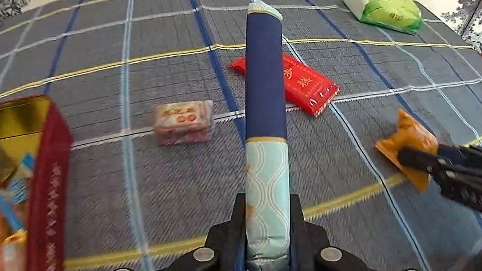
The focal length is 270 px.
**Question:** If the image were flipped only top to bottom, which side of the red packet at (308, 88) would the green tissue pack at (384, 5) be on, left or right?
**Answer:** Right.

**Question:** If the green tissue pack at (384, 5) rolls and bumps the small pink pack at (182, 123), does the small pink pack at (182, 123) get pushed right or left as the camera sees it?
**Answer:** Left.

**Question:** To keep a napkin apart from the red tin at (48, 207), which side of the photo, left or right, should it be placed on?
**Answer:** Right.

**Question:** Suppose a laser rangefinder on the camera measures both. Which reflection returns later, the red packet at (308, 88) or the green tissue pack at (384, 5)?
**Answer:** The green tissue pack.

